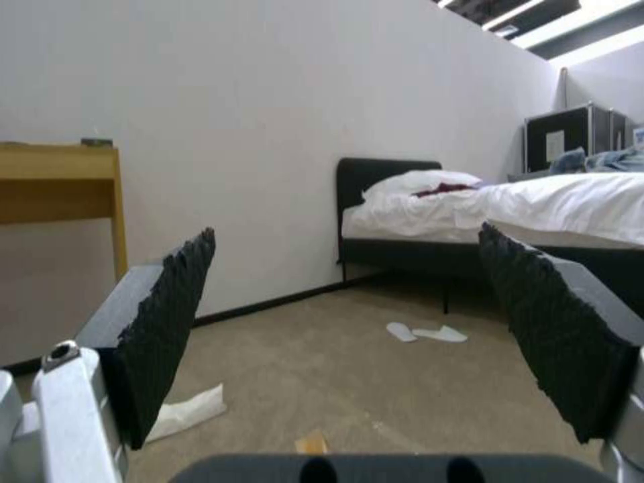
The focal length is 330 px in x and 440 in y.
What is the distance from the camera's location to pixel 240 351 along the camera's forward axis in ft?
5.403

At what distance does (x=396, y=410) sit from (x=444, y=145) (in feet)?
9.229

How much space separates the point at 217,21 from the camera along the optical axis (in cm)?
207.1

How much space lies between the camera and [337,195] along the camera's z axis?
266.9 centimetres

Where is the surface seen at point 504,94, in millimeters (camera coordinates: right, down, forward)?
(2279, -1423, 4106)

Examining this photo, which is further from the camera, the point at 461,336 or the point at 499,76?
the point at 499,76

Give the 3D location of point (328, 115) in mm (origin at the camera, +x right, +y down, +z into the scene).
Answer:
(30, -765, 2591)

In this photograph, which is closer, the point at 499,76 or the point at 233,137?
the point at 233,137

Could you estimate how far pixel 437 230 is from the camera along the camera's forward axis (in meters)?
1.911

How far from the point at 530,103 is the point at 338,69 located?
11.110 feet

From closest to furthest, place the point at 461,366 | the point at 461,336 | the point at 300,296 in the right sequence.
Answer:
the point at 461,366
the point at 461,336
the point at 300,296

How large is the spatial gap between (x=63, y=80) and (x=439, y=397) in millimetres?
2061

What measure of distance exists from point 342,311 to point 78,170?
59.52 inches

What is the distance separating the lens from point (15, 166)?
1.206 metres

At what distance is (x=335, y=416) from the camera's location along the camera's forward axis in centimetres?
108.3

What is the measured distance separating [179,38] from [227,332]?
53.39 inches

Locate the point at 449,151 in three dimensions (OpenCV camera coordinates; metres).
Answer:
(1.331, -0.734, 3.469)

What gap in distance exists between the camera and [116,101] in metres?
1.755

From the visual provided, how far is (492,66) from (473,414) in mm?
3856

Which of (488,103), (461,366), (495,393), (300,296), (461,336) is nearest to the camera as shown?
(495,393)

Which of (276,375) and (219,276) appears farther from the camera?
(219,276)

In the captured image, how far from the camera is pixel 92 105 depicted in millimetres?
1692

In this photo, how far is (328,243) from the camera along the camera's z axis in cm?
262.9
